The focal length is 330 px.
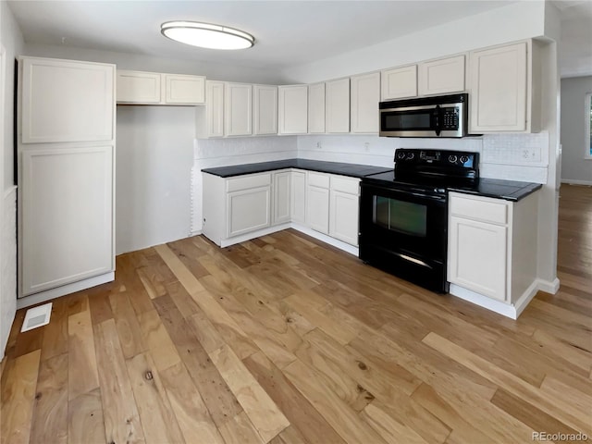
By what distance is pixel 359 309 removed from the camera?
8.91 feet

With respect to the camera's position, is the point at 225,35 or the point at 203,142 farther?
the point at 203,142

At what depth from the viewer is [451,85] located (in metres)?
2.90

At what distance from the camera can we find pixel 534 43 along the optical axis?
8.25 feet

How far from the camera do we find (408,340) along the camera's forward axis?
90.5 inches

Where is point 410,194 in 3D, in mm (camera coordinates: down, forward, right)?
(-248, 3035, 1039)

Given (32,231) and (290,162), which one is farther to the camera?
(290,162)

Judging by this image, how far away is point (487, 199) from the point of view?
99.0 inches

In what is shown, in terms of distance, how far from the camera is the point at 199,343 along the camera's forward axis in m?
2.29

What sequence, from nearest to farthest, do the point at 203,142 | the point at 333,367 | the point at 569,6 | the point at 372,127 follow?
the point at 333,367 → the point at 569,6 → the point at 372,127 → the point at 203,142

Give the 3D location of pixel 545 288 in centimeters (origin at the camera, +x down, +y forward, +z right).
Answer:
(58, 295, 220)

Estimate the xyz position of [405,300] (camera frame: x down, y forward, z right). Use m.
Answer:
(0.67, 2.85, 0.94)

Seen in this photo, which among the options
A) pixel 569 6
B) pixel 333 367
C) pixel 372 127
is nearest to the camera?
pixel 333 367

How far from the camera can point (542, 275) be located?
9.70 feet

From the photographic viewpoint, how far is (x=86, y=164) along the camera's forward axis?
2857 millimetres

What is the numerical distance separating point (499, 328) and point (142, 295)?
2.90 metres

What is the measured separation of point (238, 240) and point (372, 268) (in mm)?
1785

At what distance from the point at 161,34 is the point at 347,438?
3577 millimetres

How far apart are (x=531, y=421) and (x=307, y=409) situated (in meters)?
1.11

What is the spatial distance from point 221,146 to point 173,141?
26.1 inches

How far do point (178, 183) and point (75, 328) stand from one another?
231cm

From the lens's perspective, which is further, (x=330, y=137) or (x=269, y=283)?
(x=330, y=137)

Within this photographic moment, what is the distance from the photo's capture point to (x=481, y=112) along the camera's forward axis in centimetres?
274
